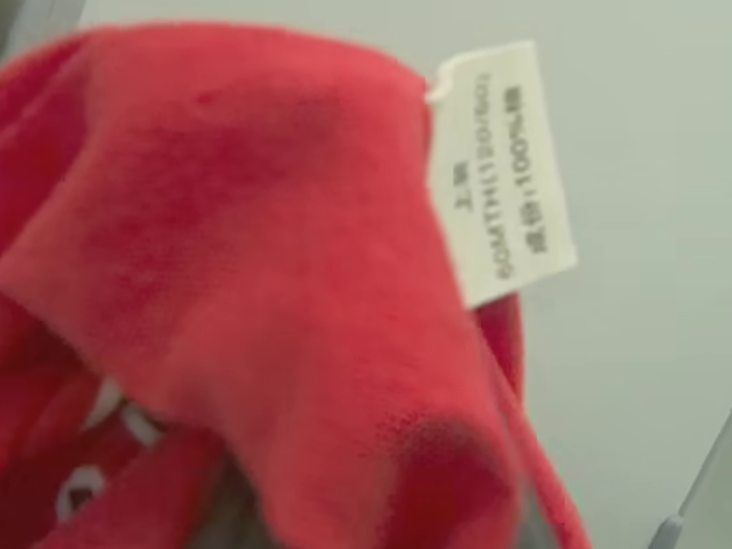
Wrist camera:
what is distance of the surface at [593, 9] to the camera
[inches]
around 29.0in
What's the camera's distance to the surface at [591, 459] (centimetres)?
around 96.6cm
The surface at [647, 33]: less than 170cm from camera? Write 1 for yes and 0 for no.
1
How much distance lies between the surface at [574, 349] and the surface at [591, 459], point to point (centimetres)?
around 15.8cm
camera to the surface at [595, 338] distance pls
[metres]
around 0.894m
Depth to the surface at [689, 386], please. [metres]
around 1.012m
